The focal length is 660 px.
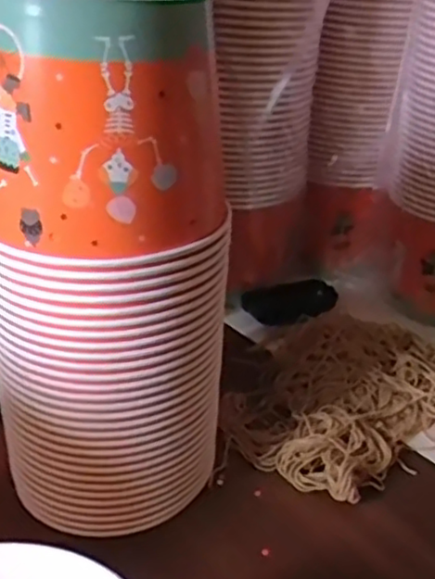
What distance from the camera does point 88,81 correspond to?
343mm

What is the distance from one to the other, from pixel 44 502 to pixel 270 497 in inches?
6.87

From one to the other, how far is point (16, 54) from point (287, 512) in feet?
1.216

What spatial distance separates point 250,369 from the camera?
67.6cm

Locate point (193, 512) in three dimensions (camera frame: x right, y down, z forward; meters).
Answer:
(-0.019, 0.174, 0.507)

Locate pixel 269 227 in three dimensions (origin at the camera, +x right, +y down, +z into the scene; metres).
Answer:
(0.059, -0.070, 0.753)

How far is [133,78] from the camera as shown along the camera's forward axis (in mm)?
349

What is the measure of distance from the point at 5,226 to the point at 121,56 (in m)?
0.119

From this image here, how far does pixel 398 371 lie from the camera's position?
637 millimetres

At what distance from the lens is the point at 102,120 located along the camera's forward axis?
35.1cm

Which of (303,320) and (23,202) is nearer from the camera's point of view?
(23,202)

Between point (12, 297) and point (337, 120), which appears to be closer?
point (12, 297)

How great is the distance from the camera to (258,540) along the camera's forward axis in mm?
484

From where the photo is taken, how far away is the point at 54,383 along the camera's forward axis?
0.462 meters

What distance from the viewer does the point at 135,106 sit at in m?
0.355

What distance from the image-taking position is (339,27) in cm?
74.4

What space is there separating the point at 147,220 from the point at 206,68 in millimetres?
94

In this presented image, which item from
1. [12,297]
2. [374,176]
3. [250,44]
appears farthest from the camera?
[374,176]

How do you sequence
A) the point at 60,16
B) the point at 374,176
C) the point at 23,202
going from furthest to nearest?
the point at 374,176, the point at 23,202, the point at 60,16

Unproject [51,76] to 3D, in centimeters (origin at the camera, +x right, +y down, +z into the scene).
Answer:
(-8.3, -10.7, 34.4)

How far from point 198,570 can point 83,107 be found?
315 millimetres

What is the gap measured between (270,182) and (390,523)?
37.0cm

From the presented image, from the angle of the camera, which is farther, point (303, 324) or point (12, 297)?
point (303, 324)
